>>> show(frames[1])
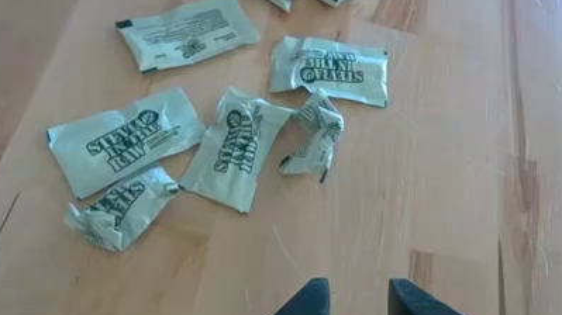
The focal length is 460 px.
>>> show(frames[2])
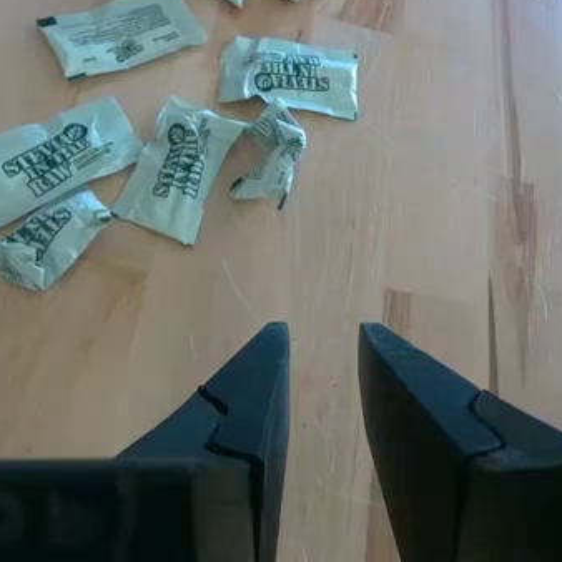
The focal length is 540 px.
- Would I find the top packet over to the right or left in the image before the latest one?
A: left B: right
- A
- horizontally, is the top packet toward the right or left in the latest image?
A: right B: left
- B
